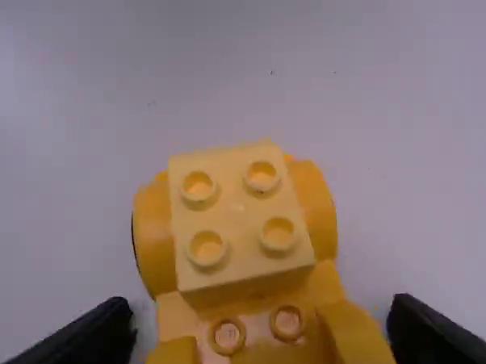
Measured from the fingertips, the lighter yellow block at pixel (238, 213) is 37mm away.
